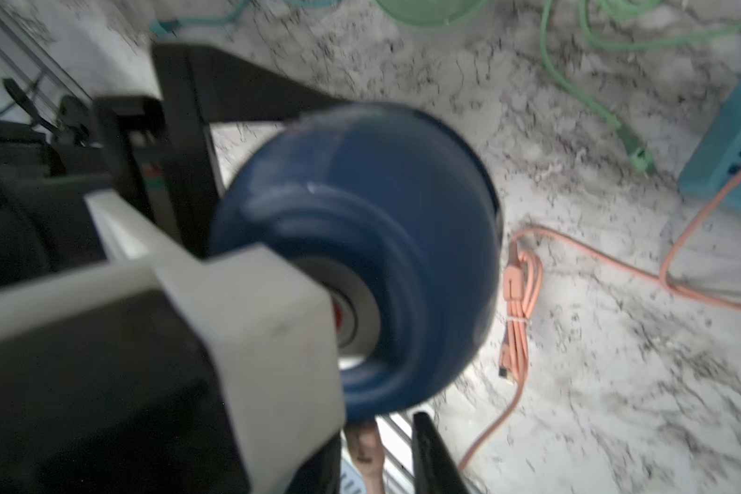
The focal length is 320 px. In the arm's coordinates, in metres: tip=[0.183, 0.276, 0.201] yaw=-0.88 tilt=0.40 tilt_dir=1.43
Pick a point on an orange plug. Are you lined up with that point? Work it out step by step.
Orange plug: pixel (365, 448)
Going straight down, the gripper lands at: (380, 434)
Offset right in the picture ≈ -0.004 m
Offset up in the picture ≈ -0.003 m
Picture right, in the arm's axes = (cos(yaw), sin(yaw)) = (cos(-0.88), sin(-0.88)) = (0.637, -0.771)
Picture up, in the arm's axes = (-sin(yaw), cos(yaw)) = (0.771, 0.637)
Move = offset right · picture right + offset up · picture up = -0.004 · (0.637, -0.771) + (-0.003) · (0.771, 0.637) = (-0.005, 0.001) m
New position = tip + move = (0.183, 0.276) + (-0.005, 0.001) = (0.178, 0.277) m
Distance to move = √((-0.005)² + 0.001²) = 0.005 m
Lined up (within 0.02 m)? 0.005 < 0.02, so yes
